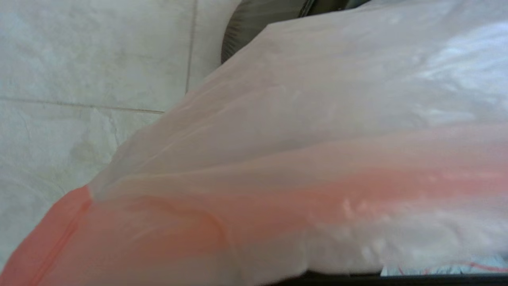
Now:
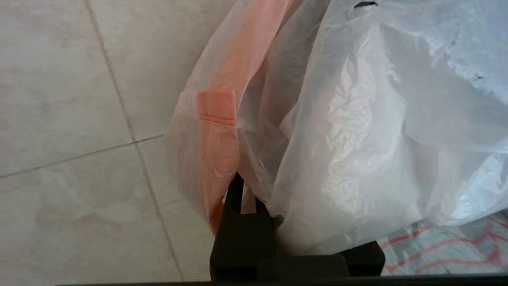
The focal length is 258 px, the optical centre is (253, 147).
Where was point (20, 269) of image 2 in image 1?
[41, 188]
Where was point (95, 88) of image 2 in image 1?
[171, 54]
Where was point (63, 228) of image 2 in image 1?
[91, 167]
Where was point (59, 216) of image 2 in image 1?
[92, 155]
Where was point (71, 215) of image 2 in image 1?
[103, 157]
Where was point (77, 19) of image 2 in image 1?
out of view
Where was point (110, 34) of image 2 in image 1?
[205, 12]
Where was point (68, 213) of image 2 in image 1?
[100, 155]
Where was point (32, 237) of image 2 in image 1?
[62, 164]
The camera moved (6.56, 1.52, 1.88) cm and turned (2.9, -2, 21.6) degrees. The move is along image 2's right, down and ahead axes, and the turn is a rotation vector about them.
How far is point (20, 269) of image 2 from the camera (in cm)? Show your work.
Same point in image 1: (41, 188)
Lens distortion: small
Corrected for the turn = (41, 188) rotated by (-2.9, 2, -21.6) degrees = (84, 273)
Shift in x = 84 - 20 = 64 px
Pixels from centre = 84 - 253 = -169 px
Depth = (focal length × move right - pixels from centre × move ahead) / shift = (258 × 6.56 - (-169) × 1.88) / 64 = (1692.48 - (-317.72)) / 64 = 2010.2 / 64 = 31.4 cm
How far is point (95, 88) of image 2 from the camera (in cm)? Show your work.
Same point in image 1: (171, 54)
Lens distortion: small
Corrected for the turn = (171, 54) rotated by (-2.9, 2, -21.6) degrees = (156, 103)
Shift in x = 156 - 95 = 61 px
Pixels from centre = 156 - 253 = -97 px
Depth = (focal length × move right - pixels from centre × move ahead) / shift = (258 × 6.56 - (-97) × 1.88) / 61 = (1692.48 - (-182.36)) / 61 = 1874.84 / 61 = 30.7 cm
